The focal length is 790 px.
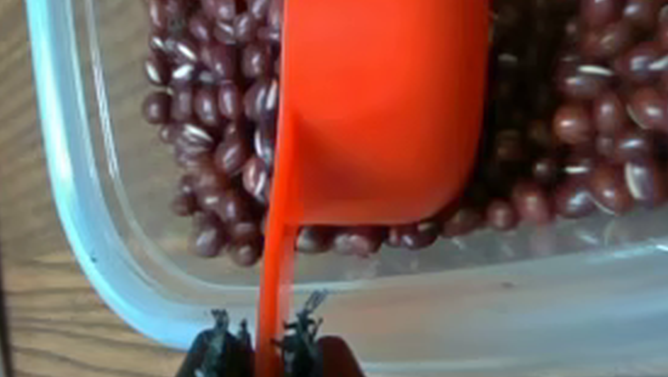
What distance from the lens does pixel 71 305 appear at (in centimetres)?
29.6

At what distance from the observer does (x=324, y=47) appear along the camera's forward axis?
0.106 metres

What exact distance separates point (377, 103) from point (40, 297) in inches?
9.51

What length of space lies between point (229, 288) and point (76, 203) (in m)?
0.035

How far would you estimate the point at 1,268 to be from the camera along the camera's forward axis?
330 mm

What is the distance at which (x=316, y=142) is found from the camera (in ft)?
0.361

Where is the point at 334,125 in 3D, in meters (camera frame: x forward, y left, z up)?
(0.109, 0.000, 0.009)

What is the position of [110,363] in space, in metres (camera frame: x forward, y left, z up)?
(0.282, 0.078, -0.060)

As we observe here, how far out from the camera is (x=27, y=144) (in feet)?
1.014

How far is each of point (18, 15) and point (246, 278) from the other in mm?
215

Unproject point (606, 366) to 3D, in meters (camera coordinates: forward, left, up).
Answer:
(0.165, -0.054, -0.035)

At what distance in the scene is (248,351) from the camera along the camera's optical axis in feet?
0.286

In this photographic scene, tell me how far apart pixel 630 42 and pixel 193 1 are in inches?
3.31

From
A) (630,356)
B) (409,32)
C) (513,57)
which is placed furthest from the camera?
(630,356)

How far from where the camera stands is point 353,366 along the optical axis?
8.6cm

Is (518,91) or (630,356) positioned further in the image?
(630,356)

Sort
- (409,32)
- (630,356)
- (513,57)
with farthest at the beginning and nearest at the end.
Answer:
(630,356)
(513,57)
(409,32)

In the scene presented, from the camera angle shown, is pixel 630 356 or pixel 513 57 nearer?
pixel 513 57

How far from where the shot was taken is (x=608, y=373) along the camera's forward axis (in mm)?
165

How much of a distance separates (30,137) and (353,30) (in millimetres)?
236

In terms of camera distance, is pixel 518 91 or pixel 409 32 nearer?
pixel 409 32

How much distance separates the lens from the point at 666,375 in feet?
0.516
